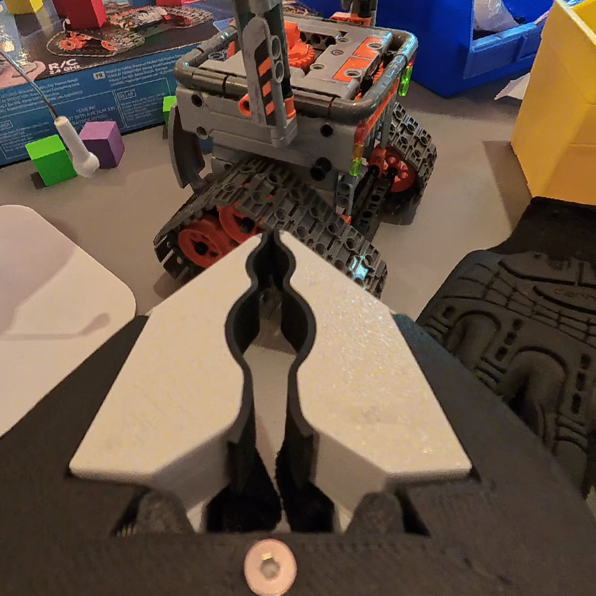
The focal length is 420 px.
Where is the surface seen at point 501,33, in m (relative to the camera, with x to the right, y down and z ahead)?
(0.170, -0.225, 0.355)

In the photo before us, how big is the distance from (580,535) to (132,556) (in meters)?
0.058

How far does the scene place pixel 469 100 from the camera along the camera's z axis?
1.287 ft

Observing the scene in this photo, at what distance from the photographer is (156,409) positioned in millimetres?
73

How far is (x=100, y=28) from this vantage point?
1.151ft

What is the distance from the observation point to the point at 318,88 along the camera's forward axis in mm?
169

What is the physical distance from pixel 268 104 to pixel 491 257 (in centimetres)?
16.2

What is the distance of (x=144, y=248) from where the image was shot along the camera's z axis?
0.888ft

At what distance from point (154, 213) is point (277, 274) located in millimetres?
200

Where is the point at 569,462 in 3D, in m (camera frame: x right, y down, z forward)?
(0.102, 0.062, 0.167)

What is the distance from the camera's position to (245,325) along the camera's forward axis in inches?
4.04

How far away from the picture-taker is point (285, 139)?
0.532ft

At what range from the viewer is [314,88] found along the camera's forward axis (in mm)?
169

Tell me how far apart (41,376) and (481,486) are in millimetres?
218

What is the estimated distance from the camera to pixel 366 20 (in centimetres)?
21.7

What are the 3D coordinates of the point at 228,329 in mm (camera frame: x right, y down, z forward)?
(-16, 7, 91)
